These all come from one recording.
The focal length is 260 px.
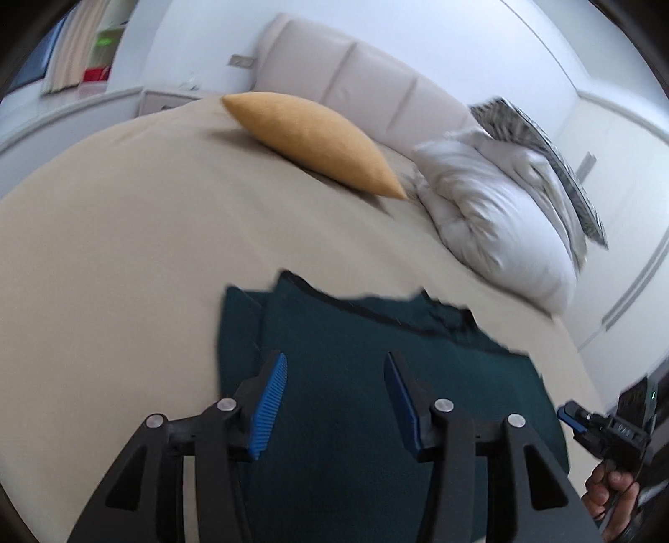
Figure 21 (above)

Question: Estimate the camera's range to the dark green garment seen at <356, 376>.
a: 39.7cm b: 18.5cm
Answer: b

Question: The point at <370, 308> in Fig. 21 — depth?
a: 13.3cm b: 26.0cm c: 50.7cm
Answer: b

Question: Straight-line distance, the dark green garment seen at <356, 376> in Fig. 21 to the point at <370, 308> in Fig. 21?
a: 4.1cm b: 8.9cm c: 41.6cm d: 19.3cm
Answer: b

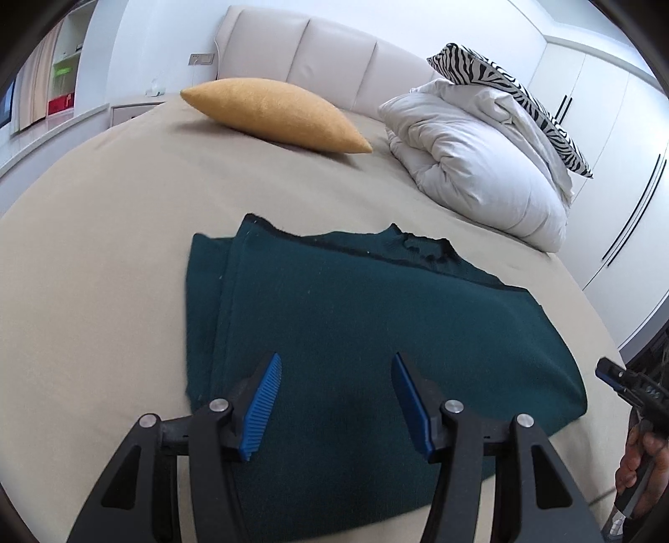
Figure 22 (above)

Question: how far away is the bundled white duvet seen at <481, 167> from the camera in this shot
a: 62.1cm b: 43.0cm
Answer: b

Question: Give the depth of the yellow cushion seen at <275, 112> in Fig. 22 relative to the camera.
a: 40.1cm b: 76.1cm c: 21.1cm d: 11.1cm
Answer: a

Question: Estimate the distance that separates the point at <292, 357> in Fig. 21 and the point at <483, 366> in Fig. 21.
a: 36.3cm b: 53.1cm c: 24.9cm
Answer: c

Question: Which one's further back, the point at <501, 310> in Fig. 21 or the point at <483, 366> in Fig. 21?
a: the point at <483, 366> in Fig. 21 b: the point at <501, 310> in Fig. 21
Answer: b

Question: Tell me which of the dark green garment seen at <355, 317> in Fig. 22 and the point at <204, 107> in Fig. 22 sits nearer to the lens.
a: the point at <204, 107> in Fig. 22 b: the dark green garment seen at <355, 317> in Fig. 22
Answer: b

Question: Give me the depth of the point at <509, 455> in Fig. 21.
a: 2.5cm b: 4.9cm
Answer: b

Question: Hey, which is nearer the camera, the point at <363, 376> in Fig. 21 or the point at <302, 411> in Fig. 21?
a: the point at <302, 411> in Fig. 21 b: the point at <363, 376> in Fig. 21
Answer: a

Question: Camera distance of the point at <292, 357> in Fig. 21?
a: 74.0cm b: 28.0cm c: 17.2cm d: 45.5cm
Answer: c

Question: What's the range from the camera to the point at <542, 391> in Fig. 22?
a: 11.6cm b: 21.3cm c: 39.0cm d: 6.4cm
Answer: b

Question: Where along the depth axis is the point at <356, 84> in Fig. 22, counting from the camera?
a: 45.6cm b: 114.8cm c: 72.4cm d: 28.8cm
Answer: b

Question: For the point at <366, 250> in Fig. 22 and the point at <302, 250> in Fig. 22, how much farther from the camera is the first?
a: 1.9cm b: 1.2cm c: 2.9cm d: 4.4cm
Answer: d

